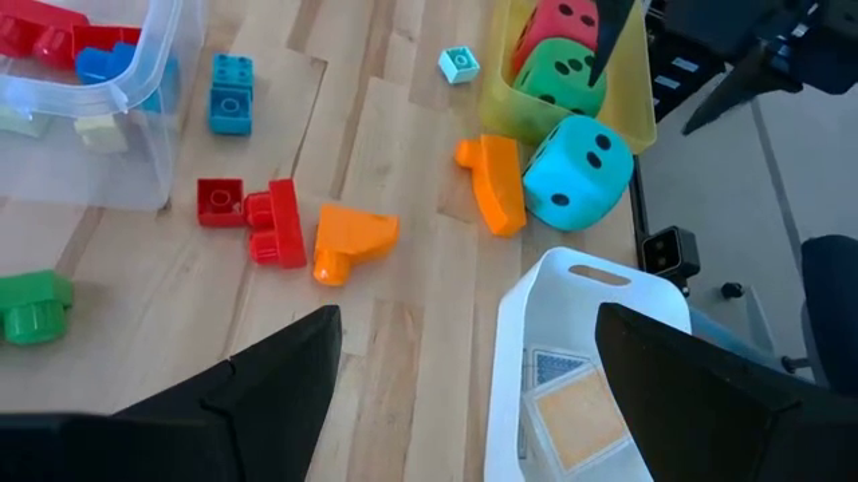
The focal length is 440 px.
Prompt: Is it wrong to say that the green die near x=553, y=78 sits left of the orange block near x=355, y=234 from the camera's point of view?
Response: yes

Prompt: Turned upside down, would this picture show the orange block near x=355, y=234 on the gripper's right?
Response: yes

